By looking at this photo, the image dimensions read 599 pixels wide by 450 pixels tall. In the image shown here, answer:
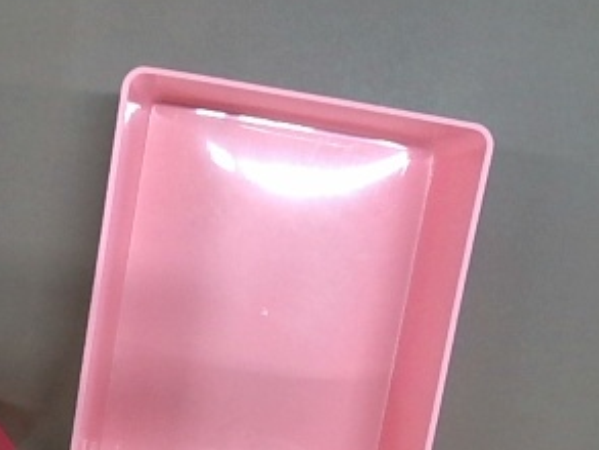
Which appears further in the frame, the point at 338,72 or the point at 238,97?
the point at 338,72

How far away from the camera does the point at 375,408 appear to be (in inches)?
24.68

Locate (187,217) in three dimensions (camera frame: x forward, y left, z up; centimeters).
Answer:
(60.1, 8.6, 0.5)

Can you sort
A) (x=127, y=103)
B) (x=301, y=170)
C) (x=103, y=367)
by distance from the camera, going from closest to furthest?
(x=127, y=103), (x=103, y=367), (x=301, y=170)

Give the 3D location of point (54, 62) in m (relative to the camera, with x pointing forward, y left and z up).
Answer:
(0.587, 0.184, 0.122)

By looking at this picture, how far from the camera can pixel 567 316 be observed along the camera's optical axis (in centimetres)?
63.9

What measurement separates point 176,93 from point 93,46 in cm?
8.8

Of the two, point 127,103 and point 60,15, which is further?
point 60,15

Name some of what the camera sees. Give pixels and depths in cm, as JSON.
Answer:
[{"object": "bin", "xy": [450, 293], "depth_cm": 53.3}]

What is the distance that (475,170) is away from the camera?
52.9 cm

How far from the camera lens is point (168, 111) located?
0.594 meters

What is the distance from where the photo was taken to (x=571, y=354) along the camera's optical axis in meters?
0.641

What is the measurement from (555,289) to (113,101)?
1.219 feet

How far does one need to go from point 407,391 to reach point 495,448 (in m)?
0.113

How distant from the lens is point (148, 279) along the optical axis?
60.2 centimetres

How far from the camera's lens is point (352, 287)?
0.617 m

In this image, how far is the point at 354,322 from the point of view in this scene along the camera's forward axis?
620mm

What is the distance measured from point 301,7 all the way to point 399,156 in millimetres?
133
